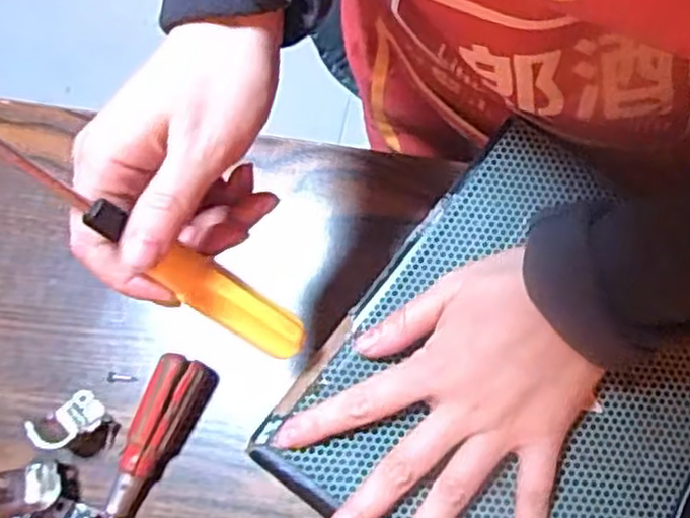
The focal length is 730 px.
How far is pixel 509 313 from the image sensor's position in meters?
0.31

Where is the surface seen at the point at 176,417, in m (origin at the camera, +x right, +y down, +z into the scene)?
(-0.082, 0.082, 0.441)

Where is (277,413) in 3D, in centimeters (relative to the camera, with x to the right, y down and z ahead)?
(-2.5, 6.7, 35.3)

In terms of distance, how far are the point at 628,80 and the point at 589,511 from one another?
192 millimetres

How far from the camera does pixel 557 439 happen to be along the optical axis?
0.31 metres

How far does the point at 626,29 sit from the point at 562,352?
0.466 ft

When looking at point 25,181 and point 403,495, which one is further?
point 25,181

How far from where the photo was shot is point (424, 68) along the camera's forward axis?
0.43 metres

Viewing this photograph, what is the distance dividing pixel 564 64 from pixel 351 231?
20.6 centimetres

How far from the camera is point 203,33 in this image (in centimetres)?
30.3

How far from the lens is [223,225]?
33.0cm

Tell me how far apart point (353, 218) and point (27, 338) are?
19.3cm

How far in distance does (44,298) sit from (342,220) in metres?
0.18

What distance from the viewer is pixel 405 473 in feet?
1.05

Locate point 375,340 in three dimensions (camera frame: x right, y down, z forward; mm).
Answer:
(17, 35, 340)

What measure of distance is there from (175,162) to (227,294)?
0.06m

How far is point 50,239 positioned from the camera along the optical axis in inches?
19.69

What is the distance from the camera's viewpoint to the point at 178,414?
0.44m

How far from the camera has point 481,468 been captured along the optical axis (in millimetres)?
314
